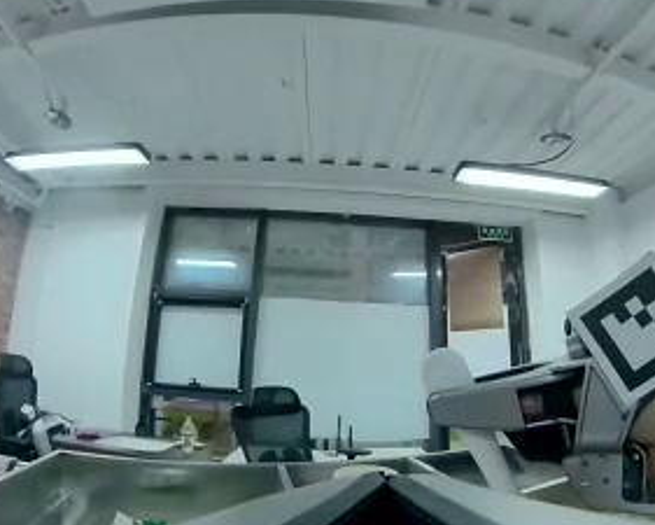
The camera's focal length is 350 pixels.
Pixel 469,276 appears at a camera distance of 3.28 meters.
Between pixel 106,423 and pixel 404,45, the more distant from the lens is pixel 106,423.
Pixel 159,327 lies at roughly 3.21 meters from the camera.
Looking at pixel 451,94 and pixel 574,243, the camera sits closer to pixel 451,94.
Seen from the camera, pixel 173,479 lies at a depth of 0.47 meters.
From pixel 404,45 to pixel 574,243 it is 2.67 meters.
